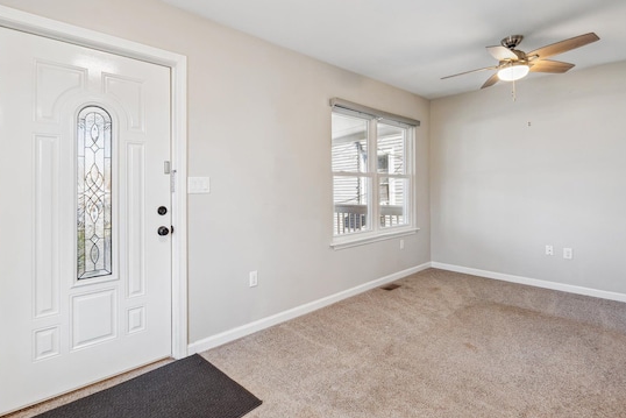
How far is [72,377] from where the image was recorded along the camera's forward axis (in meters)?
1.89

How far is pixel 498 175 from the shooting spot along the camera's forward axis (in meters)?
4.31

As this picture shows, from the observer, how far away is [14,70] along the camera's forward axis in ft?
5.50

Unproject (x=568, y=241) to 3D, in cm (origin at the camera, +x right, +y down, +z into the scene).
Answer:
(285, 37, 384)

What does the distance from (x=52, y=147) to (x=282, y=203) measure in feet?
5.51

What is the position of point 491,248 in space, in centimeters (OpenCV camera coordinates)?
(230, 51, 439)

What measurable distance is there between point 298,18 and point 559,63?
212 centimetres

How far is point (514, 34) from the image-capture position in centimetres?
277

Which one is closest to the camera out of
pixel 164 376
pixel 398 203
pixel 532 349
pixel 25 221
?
pixel 25 221

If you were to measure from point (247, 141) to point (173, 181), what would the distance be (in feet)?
2.24

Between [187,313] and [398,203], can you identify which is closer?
[187,313]

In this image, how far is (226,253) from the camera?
8.36 ft

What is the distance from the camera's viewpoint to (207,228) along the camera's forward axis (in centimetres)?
243

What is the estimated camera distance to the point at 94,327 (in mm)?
1972

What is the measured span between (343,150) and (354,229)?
3.07ft

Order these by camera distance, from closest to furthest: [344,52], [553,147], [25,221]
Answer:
[25,221], [344,52], [553,147]

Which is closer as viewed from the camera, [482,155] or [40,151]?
[40,151]

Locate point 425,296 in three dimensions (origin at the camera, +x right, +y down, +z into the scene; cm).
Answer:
(122, 96, 367)

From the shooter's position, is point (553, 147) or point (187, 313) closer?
point (187, 313)

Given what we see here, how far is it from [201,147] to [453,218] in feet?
12.1

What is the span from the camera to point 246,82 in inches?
104

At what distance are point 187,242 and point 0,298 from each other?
1.02 m

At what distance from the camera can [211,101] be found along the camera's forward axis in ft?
7.95
